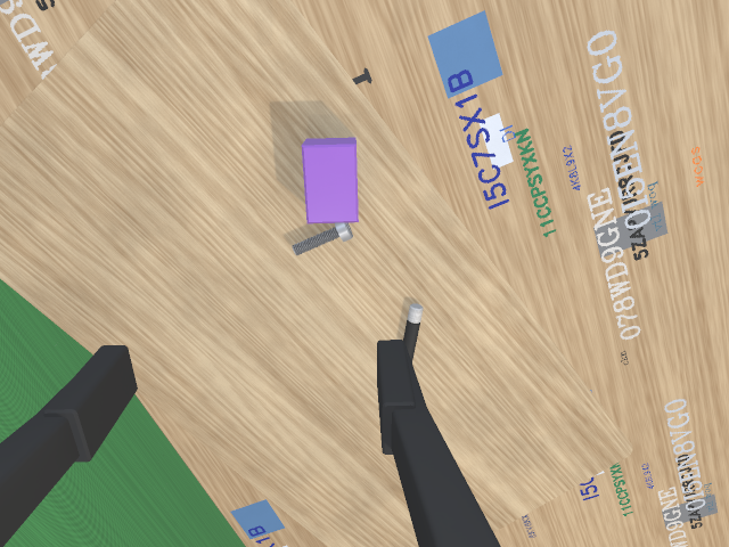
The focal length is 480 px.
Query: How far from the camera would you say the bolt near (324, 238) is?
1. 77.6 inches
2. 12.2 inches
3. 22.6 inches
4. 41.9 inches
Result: 2. 12.2 inches
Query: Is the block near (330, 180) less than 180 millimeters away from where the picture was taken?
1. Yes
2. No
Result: 2. No
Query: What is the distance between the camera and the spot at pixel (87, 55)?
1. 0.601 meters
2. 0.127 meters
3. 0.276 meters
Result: 3. 0.276 meters
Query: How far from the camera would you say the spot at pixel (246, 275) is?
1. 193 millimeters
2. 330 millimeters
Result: 2. 330 millimeters
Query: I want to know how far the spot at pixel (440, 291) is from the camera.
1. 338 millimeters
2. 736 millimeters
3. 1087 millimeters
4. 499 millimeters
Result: 1. 338 millimeters
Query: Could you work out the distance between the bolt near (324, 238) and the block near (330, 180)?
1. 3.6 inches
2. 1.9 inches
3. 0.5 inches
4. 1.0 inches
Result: 2. 1.9 inches
